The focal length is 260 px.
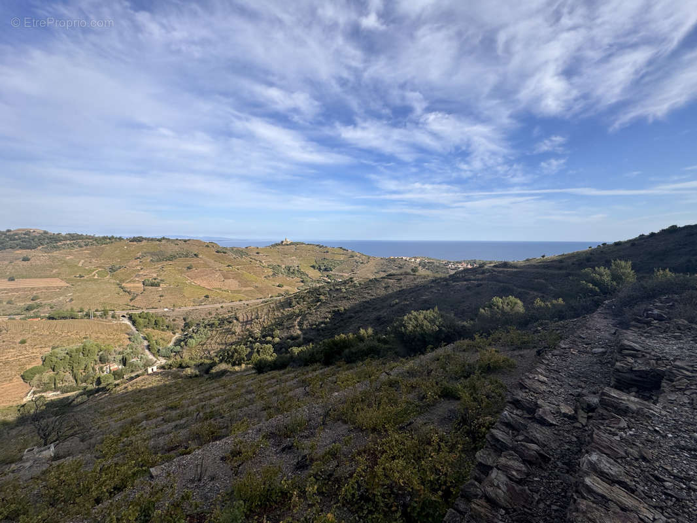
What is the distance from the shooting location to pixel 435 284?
5134cm

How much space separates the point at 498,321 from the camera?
21562 millimetres

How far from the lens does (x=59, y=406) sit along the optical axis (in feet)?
91.9

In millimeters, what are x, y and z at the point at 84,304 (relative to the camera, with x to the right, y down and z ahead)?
(-80013, 13187, 77750)

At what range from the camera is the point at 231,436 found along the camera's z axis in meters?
9.87

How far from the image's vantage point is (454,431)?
7.70 metres

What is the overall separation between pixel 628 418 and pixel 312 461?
8.32 meters

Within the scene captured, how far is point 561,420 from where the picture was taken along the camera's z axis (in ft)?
23.2

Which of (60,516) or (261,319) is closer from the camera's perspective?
(60,516)

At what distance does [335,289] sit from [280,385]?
174 ft

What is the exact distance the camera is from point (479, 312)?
1016 inches

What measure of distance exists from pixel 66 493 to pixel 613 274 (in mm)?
41319

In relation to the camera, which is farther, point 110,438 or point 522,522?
point 110,438

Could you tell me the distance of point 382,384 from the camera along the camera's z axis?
40.6 feet

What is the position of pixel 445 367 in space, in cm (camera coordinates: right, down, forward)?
(492, 535, 1298)

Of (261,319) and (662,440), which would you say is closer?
(662,440)

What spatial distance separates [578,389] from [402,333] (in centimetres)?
1540

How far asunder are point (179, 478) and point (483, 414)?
9.60 meters

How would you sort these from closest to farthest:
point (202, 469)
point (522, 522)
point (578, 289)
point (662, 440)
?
point (522, 522) → point (662, 440) → point (202, 469) → point (578, 289)

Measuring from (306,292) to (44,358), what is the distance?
51.8m

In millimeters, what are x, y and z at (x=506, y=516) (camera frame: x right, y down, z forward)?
(2894, 4668, 4699)

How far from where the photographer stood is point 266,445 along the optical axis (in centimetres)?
886

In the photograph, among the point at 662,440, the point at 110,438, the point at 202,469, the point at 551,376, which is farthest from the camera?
the point at 110,438
